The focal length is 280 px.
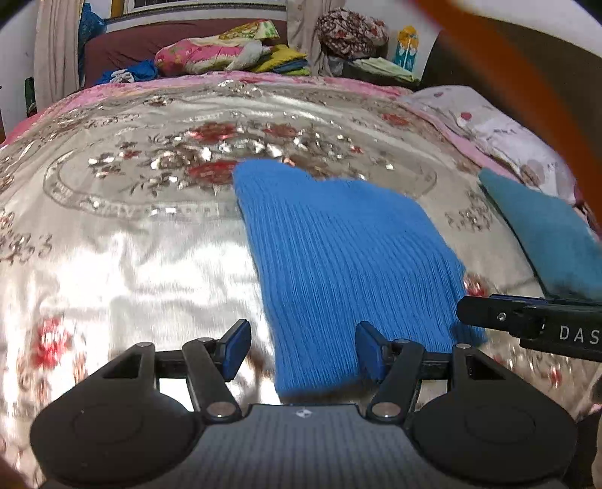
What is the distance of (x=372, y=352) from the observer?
11.2 cm

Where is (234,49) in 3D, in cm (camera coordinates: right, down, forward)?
(-41.5, -127.1, 128.8)

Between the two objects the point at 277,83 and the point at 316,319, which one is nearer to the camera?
the point at 316,319

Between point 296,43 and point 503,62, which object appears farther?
point 296,43

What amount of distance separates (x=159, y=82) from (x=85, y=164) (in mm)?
784

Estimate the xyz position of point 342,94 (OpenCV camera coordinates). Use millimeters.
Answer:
(132, -571, 832)

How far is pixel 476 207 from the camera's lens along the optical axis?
0.406 meters

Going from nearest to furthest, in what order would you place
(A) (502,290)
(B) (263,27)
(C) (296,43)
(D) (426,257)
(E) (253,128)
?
(D) (426,257) < (A) (502,290) < (E) (253,128) < (B) (263,27) < (C) (296,43)

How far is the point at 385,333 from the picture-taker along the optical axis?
16.5 cm

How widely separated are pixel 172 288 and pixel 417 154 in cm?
57.2

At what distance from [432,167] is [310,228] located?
0.425 m

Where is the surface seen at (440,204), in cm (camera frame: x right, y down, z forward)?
(20.6, -8.7, 38.3)

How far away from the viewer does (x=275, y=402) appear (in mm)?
169

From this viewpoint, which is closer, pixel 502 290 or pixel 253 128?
pixel 502 290

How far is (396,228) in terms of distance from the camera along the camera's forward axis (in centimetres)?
22.8

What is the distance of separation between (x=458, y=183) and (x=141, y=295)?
1.785 feet

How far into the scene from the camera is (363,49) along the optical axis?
4.876 ft

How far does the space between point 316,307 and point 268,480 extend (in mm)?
130

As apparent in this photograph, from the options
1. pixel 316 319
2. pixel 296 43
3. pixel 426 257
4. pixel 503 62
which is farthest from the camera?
pixel 296 43

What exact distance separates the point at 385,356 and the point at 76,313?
0.234 metres

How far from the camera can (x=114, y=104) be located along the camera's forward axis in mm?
562

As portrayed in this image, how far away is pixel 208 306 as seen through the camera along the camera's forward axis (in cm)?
21.1

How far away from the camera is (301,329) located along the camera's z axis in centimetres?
16.3
